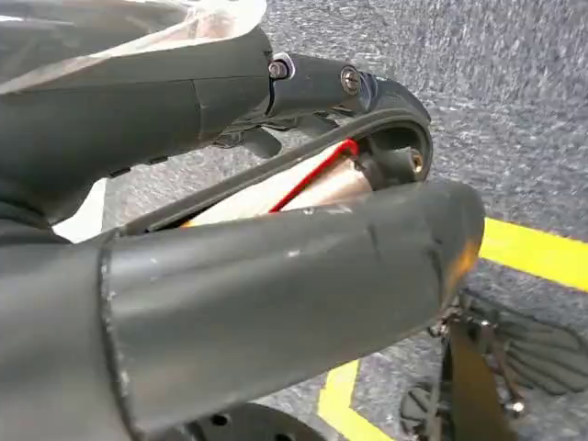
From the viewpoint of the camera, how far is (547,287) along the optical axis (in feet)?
1.48

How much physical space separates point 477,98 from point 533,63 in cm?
7.4

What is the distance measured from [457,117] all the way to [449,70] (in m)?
0.07

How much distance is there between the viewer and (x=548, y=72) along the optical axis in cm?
43.8

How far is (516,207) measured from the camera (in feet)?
1.54

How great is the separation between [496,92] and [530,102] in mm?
44

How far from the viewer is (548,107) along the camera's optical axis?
44.0 cm

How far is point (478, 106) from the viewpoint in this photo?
49.7 centimetres

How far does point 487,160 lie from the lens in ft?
1.62

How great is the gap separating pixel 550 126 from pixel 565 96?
0.04 metres

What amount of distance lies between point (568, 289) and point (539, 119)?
20.5cm

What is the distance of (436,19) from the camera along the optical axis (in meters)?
0.53

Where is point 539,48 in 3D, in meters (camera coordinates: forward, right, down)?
(0.443, 0.293, -0.206)

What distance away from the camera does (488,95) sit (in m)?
0.49

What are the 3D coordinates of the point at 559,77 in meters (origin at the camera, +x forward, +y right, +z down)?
(0.431, 0.308, -0.167)

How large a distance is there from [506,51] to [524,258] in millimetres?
260

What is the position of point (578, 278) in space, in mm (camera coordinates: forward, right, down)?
(427, 330, 68)

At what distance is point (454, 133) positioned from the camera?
0.52 m
